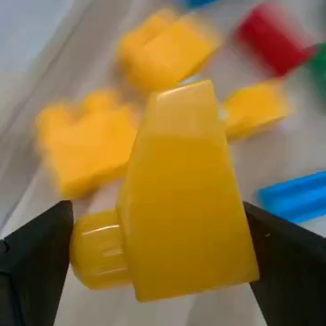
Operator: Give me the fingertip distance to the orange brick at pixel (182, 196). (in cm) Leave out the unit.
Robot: 2.7
